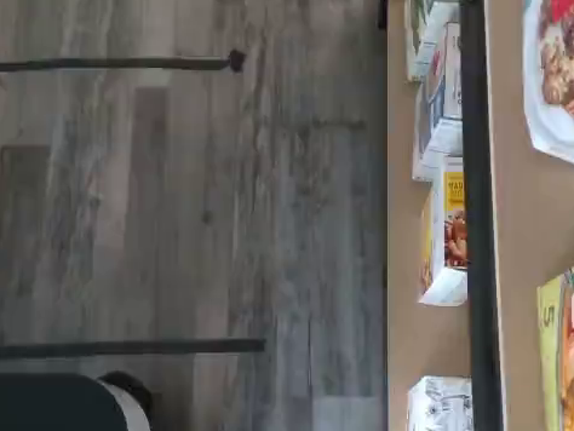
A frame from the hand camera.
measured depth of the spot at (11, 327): 107 cm
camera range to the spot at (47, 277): 109 cm
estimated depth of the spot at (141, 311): 106 cm
